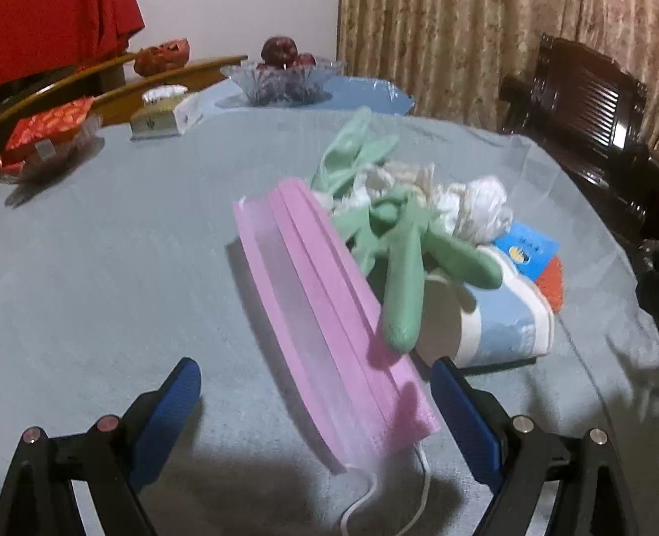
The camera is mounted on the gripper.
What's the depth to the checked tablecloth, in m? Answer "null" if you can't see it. null
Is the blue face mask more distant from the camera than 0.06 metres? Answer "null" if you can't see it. null
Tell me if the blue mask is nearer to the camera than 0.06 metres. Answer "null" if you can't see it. null
Where in the image can you see a blue-and-white paper cup? Answer "null" if you can't see it. (498, 322)
Which object lies further away from the lens, the point at (438, 48) or the point at (235, 142)? the point at (438, 48)
Where in the image do you see a pink face mask, and how far from the camera (in m)? Answer "null" if you can't see it. (329, 322), 0.143 metres
Find a grey-blue tablecloth and give the pixel. Answer "null" if you can't see it. (89, 277)
